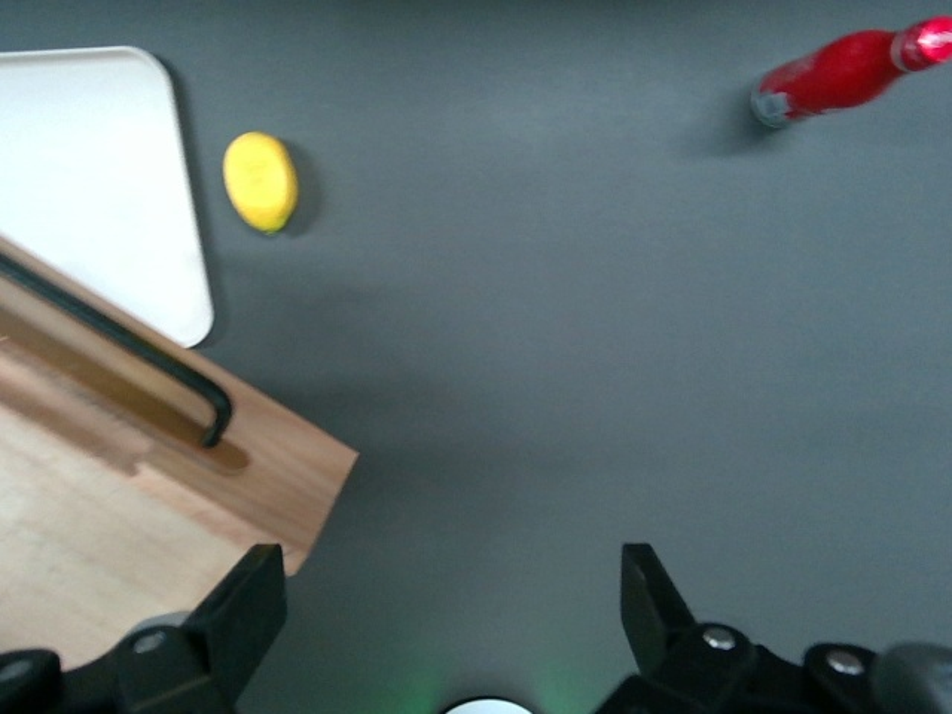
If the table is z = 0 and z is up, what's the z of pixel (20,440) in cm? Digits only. 36.8
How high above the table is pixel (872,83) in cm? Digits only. 14.3
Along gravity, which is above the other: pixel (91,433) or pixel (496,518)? pixel (91,433)
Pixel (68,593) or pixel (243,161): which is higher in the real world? pixel (68,593)
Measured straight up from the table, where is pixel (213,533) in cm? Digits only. 36.1
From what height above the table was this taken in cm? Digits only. 56.4
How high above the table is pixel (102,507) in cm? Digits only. 36.5
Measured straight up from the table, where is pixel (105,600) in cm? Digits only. 36.6
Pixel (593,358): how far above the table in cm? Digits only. 0.0
